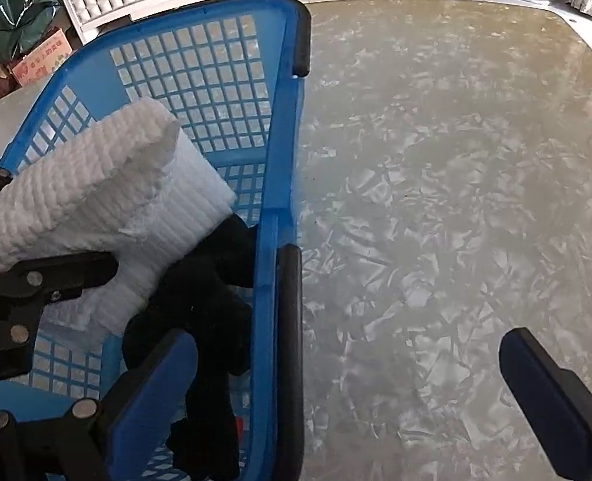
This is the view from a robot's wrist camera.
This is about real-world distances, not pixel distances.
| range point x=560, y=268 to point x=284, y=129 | 21.1 centimetres |
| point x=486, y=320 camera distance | 19.6 centimetres |
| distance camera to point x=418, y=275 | 21.7 centimetres |
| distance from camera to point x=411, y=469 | 16.4 centimetres |
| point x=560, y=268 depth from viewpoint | 20.0 centimetres |
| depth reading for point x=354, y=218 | 24.4 centimetres |
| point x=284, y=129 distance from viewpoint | 12.1 centimetres |
